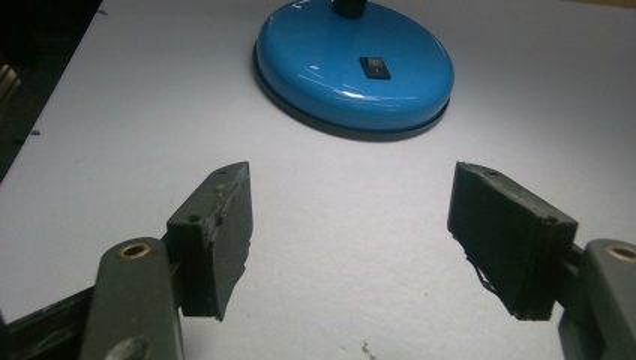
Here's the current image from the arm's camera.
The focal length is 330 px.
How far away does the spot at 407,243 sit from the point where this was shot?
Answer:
I'd estimate 15.7 cm.
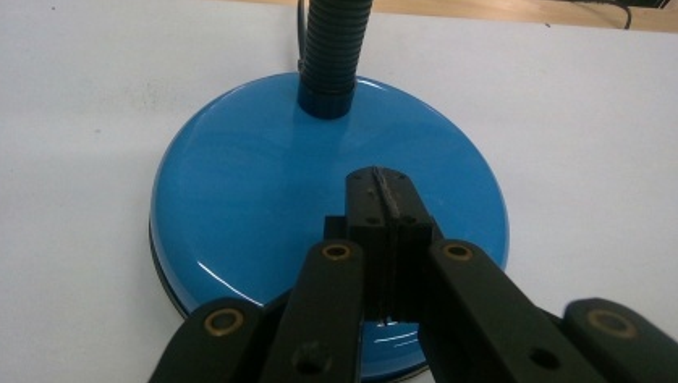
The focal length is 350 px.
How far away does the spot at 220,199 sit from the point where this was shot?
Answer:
I'd estimate 11.9 cm.
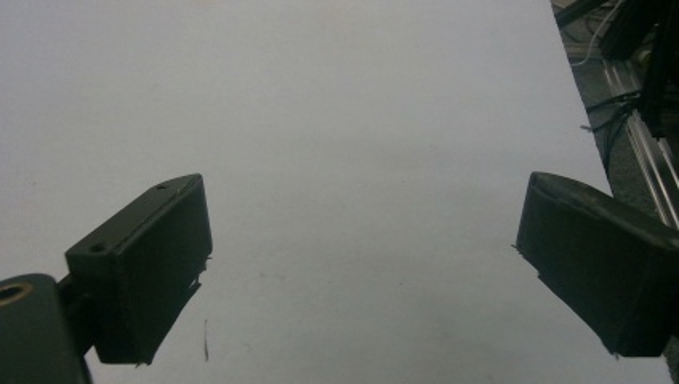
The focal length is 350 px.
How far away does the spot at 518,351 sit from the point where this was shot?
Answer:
I'd estimate 12.3 cm.
